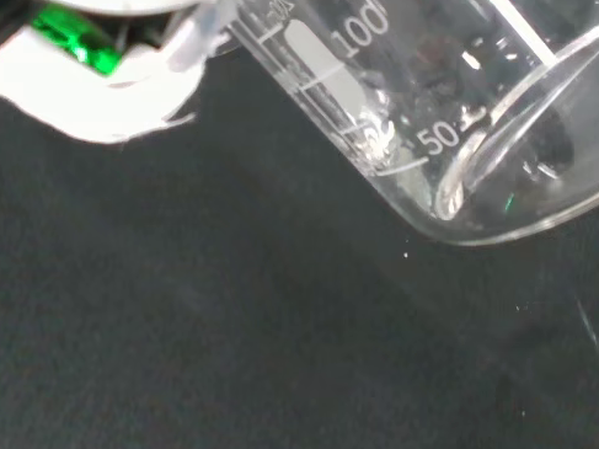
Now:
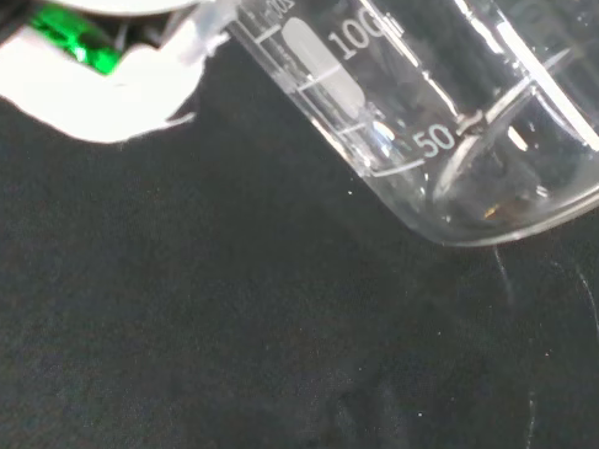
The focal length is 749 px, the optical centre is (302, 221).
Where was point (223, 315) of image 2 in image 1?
[271, 393]
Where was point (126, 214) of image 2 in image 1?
[167, 287]
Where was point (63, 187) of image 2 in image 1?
[104, 261]
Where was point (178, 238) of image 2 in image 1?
[221, 309]
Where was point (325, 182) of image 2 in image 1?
[376, 245]
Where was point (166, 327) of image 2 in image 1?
[210, 408]
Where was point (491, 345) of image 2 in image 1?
[588, 426]
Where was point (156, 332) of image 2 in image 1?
[200, 413]
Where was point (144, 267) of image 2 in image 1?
[186, 342]
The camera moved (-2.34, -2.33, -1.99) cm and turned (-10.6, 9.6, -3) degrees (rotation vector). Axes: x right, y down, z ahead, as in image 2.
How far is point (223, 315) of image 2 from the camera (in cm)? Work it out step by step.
Match in image 1: (271, 393)
Lens distortion: small
Without the rotation = (271, 393) rotated by (10.6, -9.6, 3) degrees = (140, 248)
Disparity in x = 140 - 223 = -83 px
Pixels from centre = 140 - 302 = -162 px
Depth = (focal length * move right - pixels from centre * move ahead) / disparity = (749 * (-2.34) - (-162) * (-1.99)) / (-83) = (-1752.66 - 322.38) / (-83) = -2075.04 / (-83) = 25.0 cm
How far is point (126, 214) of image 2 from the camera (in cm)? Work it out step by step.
Match in image 1: (167, 287)
Lens distortion: small
Without the rotation = (167, 287) rotated by (10.6, -9.6, 3) degrees = (32, 137)
Disparity in x = 32 - 126 = -94 px
Pixels from centre = 32 - 302 = -270 px
Depth = (focal length * move right - pixels from centre * move ahead) / disparity = (749 * (-2.34) - (-270) * (-1.99)) / (-94) = (-1752.66 - 537.3) / (-94) = -2289.96 / (-94) = 24.4 cm
